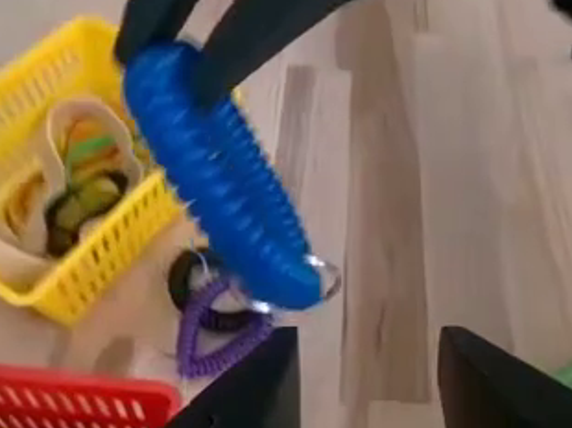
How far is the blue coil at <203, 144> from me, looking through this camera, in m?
0.099

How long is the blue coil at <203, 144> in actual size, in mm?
53

